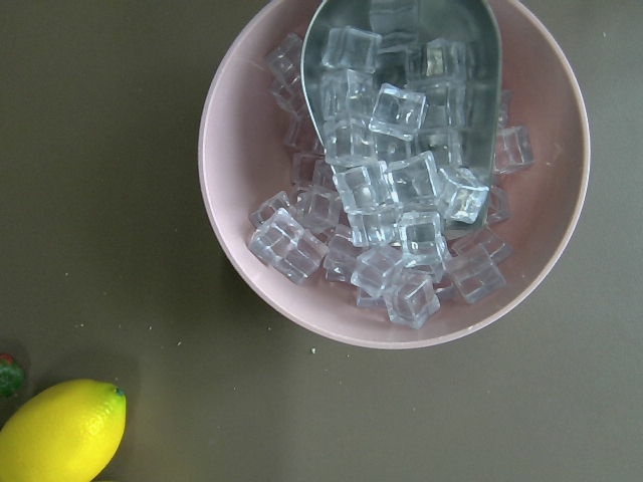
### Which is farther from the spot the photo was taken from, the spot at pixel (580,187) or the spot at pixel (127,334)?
As for the spot at pixel (580,187) and the spot at pixel (127,334), the farther away is the spot at pixel (127,334).

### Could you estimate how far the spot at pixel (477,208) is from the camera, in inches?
The depth at the spot at pixel (477,208) is 9.6 inches.

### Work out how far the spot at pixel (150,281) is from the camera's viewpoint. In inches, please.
The spot at pixel (150,281) lies at roughly 13.4 inches from the camera.

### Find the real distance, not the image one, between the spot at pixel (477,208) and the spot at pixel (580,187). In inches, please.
From the spot at pixel (477,208) to the spot at pixel (580,187) it is 2.0 inches.

